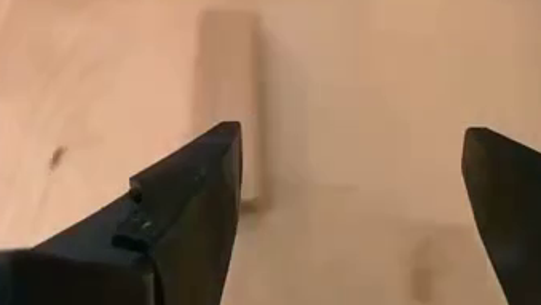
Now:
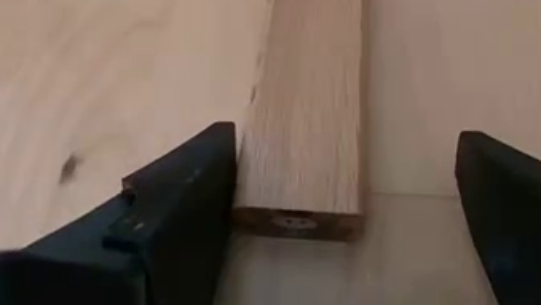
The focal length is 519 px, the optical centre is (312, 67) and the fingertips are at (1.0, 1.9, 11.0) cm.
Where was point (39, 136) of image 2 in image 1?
[36, 136]
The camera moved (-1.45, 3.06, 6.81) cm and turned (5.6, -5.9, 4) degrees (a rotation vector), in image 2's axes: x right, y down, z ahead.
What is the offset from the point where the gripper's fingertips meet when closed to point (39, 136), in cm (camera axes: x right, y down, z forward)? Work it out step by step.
Match in image 1: (36, 136)
Lens distortion: small
With the camera's turn undone = (36, 136) rotated by (-5.6, 5.9, -4) degrees = (104, 201)
Shift in x = 104 - 39 = 65 px
Pixels from centre = 104 - 312 = -208 px
Depth = (focal length · move right - pixels from centre · move ahead) / shift = (519 · (-1.45) - (-208) · 6.81) / 65 = (-752.55 - (-1416.48)) / 65 = 663.93 / 65 = 10.2 cm
Right of the camera = (x - centre x) · depth / focal length = (39 - 312) · 10.2 / 519 = -5.4 cm
Down from the camera = (y - centre y) · depth / focal length = (136 - 67) · 10.2 / 519 = 1.4 cm
Offset = (right, down, depth) - fingertips = (-5.4, 1.4, 10.2) - (1.0, 1.9, 11.0) = (-6.4, -0.5, -0.8) cm
Between the fingers? no
